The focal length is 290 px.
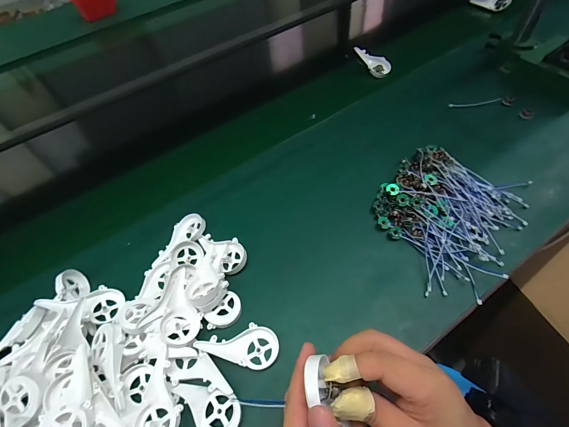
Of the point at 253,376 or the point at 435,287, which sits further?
the point at 435,287

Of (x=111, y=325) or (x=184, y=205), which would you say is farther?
(x=184, y=205)

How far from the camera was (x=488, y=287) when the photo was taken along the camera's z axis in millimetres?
354

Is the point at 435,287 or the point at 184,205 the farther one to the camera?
the point at 184,205

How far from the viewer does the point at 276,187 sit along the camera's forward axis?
19.32 inches

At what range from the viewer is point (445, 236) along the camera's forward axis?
15.00 inches

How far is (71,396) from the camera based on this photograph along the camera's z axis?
0.29 m

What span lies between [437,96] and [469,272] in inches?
13.99

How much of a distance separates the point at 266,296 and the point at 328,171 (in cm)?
24.1

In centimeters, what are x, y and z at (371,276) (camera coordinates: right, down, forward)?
(11.4, 8.3, 37.9)

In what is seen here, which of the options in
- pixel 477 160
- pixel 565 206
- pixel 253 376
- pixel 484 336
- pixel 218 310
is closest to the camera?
pixel 253 376

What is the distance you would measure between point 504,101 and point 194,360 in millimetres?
683

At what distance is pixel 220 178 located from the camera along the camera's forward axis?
0.52 m

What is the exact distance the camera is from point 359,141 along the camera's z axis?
1.765 ft

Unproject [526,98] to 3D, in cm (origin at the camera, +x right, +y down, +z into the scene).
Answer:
(45.0, -21.4, 53.7)

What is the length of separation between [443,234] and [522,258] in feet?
0.32

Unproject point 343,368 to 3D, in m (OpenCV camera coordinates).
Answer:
(0.044, 0.117, 0.218)

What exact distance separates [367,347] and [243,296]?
0.18 meters

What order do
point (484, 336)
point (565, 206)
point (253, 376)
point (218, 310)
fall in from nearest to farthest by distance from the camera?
point (253, 376) → point (218, 310) → point (565, 206) → point (484, 336)

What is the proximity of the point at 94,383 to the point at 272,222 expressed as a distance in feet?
0.93

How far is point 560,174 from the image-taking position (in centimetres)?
44.8

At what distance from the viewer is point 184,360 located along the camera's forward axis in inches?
13.46

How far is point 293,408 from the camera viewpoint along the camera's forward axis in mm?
221
